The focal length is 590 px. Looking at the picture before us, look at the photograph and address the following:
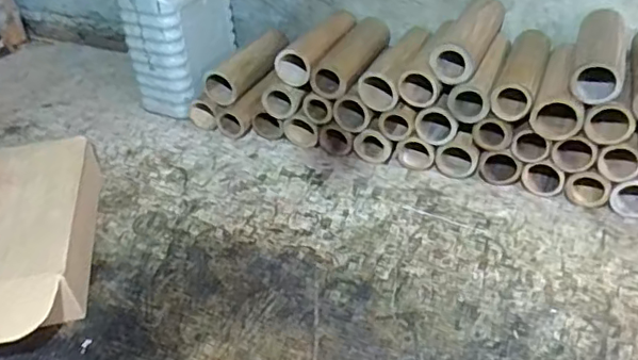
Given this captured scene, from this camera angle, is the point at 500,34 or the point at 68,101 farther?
the point at 68,101

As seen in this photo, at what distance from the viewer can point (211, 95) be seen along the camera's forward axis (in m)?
0.925

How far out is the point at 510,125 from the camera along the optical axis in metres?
0.749

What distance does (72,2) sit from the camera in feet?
3.966

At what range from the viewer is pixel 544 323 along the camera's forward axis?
2.047 ft

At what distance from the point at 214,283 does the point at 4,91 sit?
2.093 feet

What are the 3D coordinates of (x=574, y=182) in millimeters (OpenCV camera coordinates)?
(334, 3, 766)

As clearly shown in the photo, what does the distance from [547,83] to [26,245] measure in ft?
2.102

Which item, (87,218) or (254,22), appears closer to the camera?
(87,218)

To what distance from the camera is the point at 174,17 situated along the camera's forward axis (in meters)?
0.875

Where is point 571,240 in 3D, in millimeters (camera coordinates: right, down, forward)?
(311, 74, 720)

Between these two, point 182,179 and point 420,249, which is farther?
point 182,179

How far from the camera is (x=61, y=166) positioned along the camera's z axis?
774 mm

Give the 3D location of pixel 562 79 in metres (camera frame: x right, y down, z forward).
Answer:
(0.301, -0.124, 0.725)

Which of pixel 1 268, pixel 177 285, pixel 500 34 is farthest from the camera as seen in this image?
pixel 500 34

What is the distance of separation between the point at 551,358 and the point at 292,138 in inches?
18.93

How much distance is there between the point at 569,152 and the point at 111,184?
63.5 centimetres

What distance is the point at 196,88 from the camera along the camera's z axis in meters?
0.955

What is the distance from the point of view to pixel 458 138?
79.9 cm

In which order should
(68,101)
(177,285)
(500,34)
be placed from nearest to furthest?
(177,285) < (500,34) < (68,101)

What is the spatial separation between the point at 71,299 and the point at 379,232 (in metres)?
0.367

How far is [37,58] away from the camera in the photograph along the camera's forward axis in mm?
1173

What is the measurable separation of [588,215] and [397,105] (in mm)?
287
